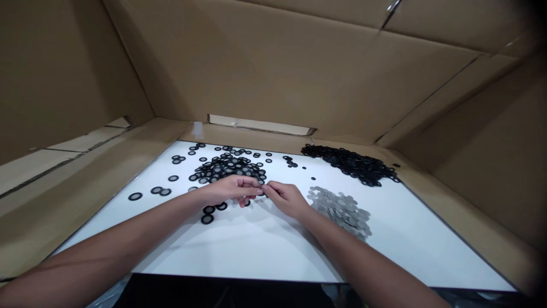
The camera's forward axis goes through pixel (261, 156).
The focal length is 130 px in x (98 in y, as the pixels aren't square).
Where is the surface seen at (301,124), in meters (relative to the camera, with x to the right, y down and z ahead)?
(0.179, -0.190, 0.600)

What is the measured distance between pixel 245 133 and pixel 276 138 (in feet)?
0.45

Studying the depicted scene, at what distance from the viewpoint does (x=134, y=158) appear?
39.1cm

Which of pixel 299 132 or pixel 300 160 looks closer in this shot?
pixel 300 160

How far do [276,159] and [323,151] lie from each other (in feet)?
0.68

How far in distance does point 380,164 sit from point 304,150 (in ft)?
0.92

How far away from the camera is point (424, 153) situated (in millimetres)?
623

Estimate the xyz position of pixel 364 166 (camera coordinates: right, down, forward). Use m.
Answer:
(0.368, 0.045, 0.480)

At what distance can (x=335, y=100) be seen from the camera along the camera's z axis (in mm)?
537

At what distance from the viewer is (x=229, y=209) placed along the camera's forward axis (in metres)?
0.31

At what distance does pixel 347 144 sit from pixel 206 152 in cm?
64.6

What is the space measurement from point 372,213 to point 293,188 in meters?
0.27

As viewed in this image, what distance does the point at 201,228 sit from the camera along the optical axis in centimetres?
26.5

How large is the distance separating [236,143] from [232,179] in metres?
0.28

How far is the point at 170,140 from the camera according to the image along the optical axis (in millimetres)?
483

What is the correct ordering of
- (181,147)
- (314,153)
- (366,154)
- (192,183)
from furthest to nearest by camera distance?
(366,154), (314,153), (181,147), (192,183)

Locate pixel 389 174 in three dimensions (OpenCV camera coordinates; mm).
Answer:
(481, 86, 504)

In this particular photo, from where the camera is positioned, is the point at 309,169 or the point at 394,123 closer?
the point at 309,169

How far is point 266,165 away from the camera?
1.479 feet

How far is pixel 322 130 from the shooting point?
2.037ft

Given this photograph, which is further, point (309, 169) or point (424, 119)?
point (424, 119)

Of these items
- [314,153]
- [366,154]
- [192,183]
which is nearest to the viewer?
[192,183]

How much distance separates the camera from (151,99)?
544 millimetres
